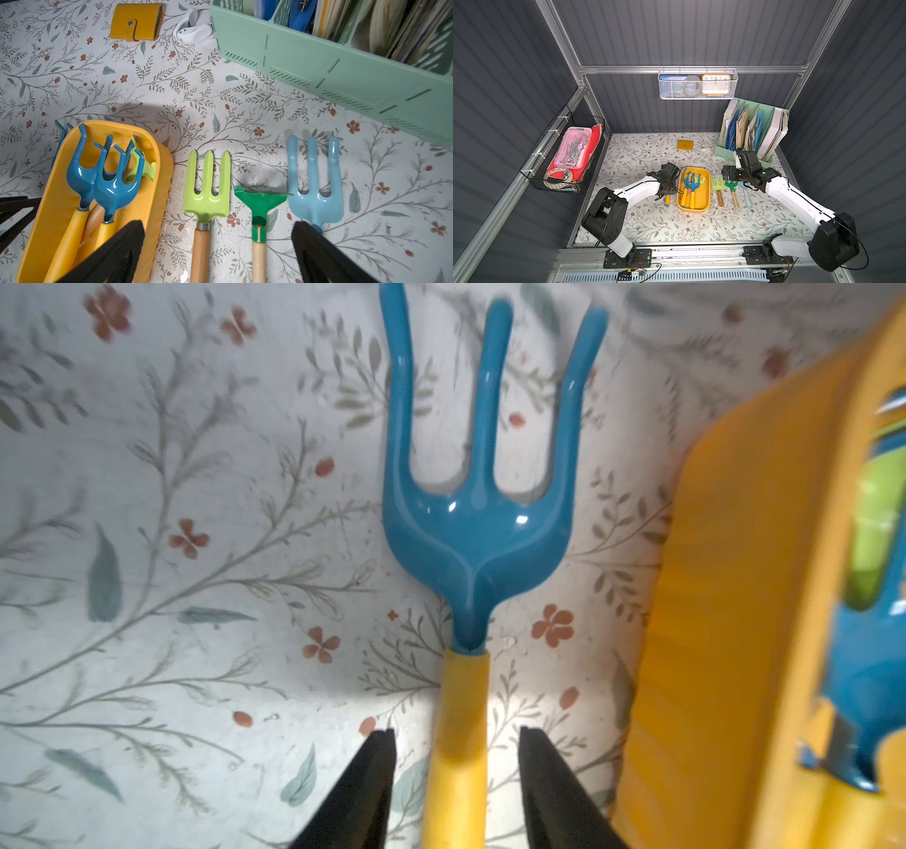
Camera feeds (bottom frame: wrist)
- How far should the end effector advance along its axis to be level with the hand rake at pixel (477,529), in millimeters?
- 49 mm.
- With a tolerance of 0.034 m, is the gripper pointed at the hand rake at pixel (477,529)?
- Nope.
